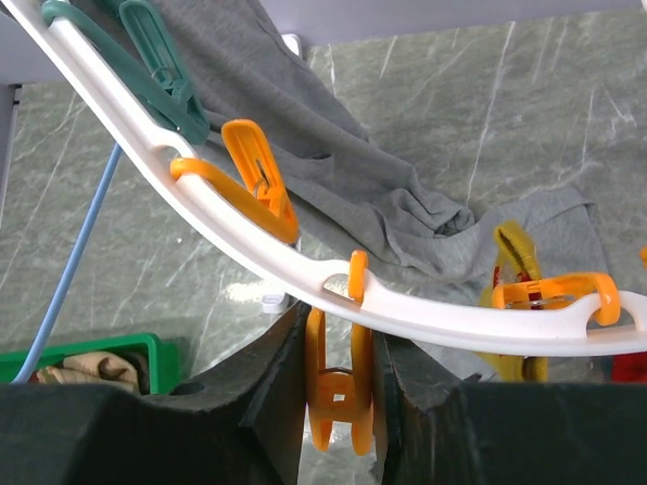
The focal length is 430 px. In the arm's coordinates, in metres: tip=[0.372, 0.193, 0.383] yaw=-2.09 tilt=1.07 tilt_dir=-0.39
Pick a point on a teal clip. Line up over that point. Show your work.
Teal clip: at (163, 87)
Spot straight below the gripper: (340, 311)
Gap right in the image ≈ -0.067 m
Gap up in the image ≈ 0.085 m
Image right, in the arm's axes = (cos(yaw), sin(yaw)) = (cos(-2.09), sin(-2.09)) = (-0.496, -0.868)
Image up, in the arm's axes = (-sin(yaw), cos(yaw)) = (0.868, -0.496)
Move = gap right · image right + gap up · image up = -0.067 · (-0.496, -0.868) + 0.085 · (0.868, -0.496) = (0.107, 0.016) m
Goal = tip + move = (0.372, 0.193) + (0.107, 0.016) = (0.479, 0.209) m
Distance to move = √(0.107² + 0.016²) = 0.108 m
Already lined up (within 0.02 m)? 0.108 ≥ 0.02, so no
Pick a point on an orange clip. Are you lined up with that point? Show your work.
Orange clip: at (339, 393)
Spot straight below the gripper: (340, 311)
Gap right in the image ≈ 0.006 m
Gap up in the image ≈ -0.025 m
Image right, in the arm's axes = (cos(yaw), sin(yaw)) = (cos(-2.09), sin(-2.09)) = (-0.496, -0.868)
Image up, in the arm's axes = (-sin(yaw), cos(yaw)) = (0.868, -0.496)
Move = gap right · image right + gap up · image up = 0.006 · (-0.496, -0.868) + (-0.025) · (0.868, -0.496) = (-0.025, 0.007) m
Goal = tip + move = (0.372, 0.193) + (-0.025, 0.007) = (0.347, 0.200) m
Distance to move = √((-0.025)² + 0.007²) = 0.026 m
Lined up (within 0.02 m)? 0.026 ≥ 0.02, so no
